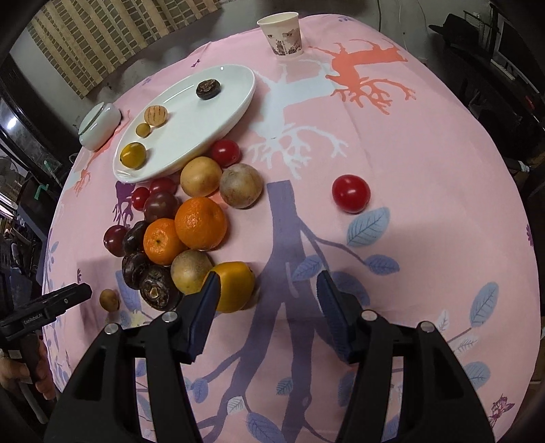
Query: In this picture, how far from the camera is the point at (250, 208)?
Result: 19.6 centimetres
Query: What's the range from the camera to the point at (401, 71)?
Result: 19.6 centimetres
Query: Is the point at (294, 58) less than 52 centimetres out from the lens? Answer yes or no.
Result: Yes
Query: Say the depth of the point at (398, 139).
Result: 17.2 centimetres
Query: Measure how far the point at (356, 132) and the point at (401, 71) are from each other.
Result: 15.8 centimetres
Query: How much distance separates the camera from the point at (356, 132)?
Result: 19.0 centimetres
